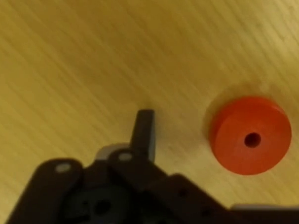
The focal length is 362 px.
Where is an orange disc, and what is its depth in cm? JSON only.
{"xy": [251, 125], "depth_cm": 16.0}
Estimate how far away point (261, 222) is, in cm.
9.0
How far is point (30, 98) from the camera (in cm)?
15.5
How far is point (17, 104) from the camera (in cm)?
15.5
